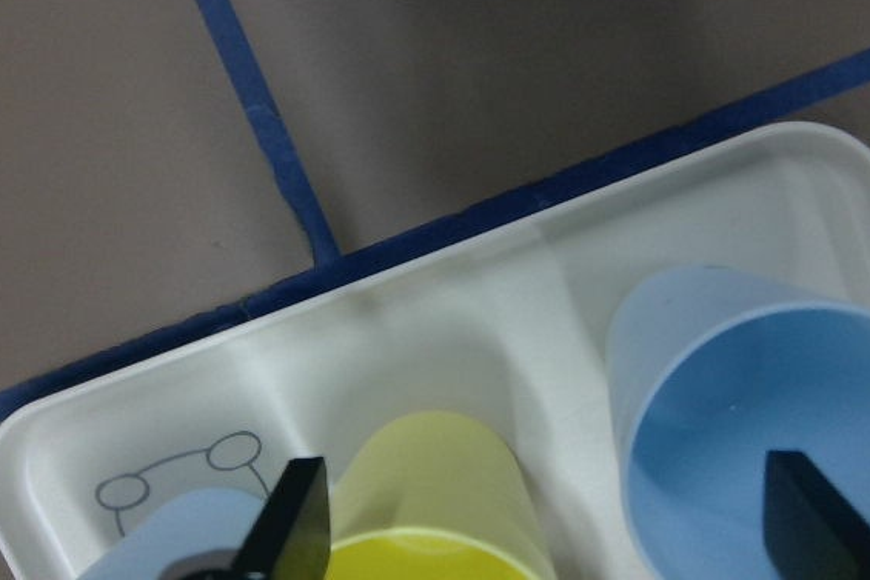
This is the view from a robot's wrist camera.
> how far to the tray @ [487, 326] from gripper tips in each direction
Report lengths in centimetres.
left 1.3, up 1.3 and forward 7.2
